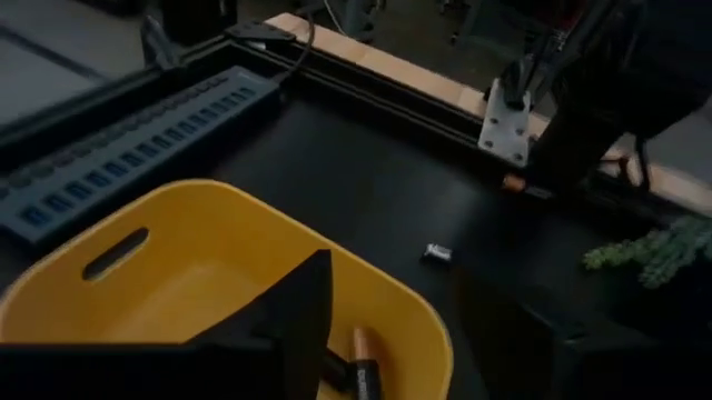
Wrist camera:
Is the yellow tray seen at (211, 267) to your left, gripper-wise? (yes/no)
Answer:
Yes.
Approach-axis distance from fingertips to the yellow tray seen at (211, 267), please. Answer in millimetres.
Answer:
About 84 mm.
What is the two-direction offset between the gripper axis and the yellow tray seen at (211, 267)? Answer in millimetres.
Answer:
Left: 94 mm, then down: 49 mm.
